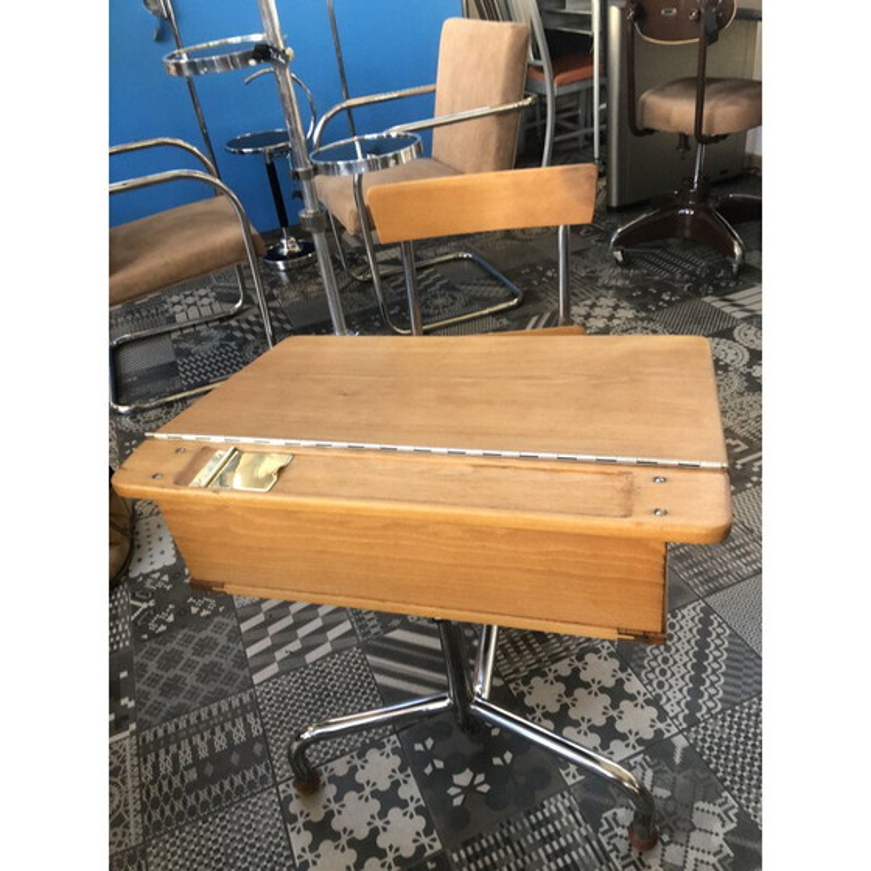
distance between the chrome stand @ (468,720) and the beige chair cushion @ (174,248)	1.18 meters.
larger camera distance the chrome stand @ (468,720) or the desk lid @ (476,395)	The chrome stand.
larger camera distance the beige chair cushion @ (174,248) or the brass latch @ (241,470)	The beige chair cushion.
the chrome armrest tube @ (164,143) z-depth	2.27 meters.
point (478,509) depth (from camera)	0.96 meters.
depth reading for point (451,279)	2.83 meters.
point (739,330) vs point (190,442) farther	Point (739,330).
